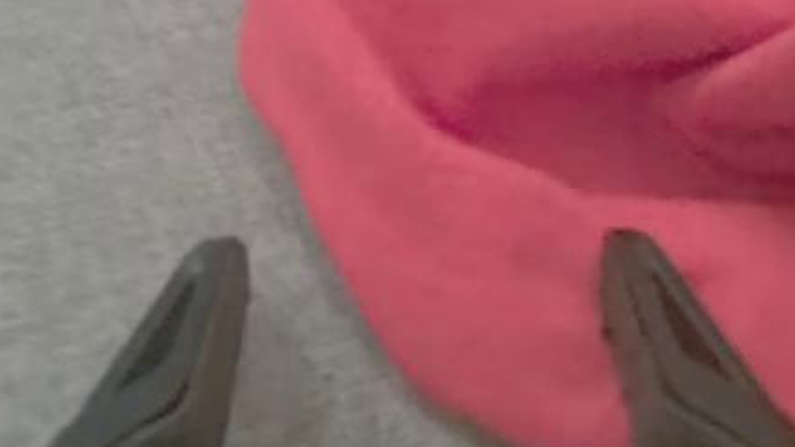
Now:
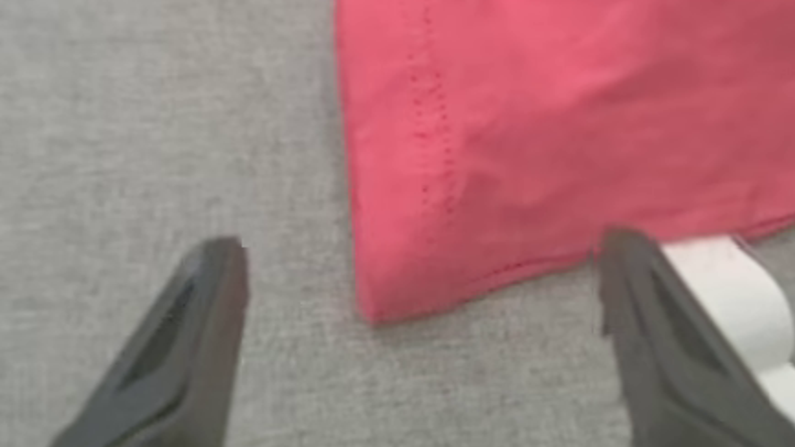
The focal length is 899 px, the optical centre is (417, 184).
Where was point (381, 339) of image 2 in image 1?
out of view
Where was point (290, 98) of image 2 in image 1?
out of view
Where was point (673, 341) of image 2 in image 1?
on the gripper
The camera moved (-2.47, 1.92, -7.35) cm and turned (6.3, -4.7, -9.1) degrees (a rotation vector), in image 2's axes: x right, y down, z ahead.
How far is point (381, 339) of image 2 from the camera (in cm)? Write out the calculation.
Match in image 1: out of view, so can't triangulate
Depth ≈ 16.1 cm
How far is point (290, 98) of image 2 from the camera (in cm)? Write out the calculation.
Match in image 1: out of view, so can't triangulate
Depth ≈ 19.4 cm
